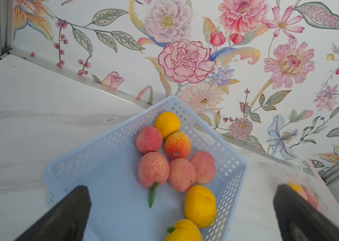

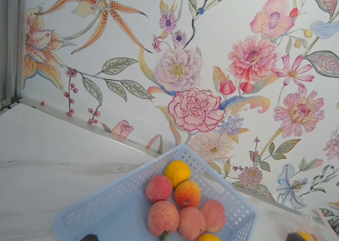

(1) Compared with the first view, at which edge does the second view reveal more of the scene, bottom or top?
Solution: Top.
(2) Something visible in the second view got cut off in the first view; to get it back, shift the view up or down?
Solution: Up.
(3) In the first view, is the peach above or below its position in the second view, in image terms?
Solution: Above.
